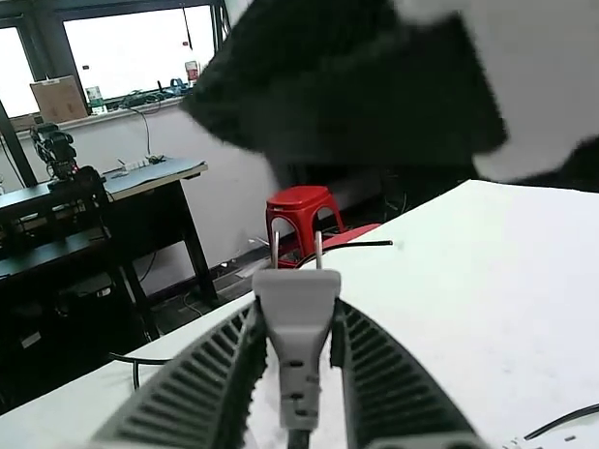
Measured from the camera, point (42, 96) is 1.84 m away.
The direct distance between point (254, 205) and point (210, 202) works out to 0.25 m.
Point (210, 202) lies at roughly 2.28 m from the camera.
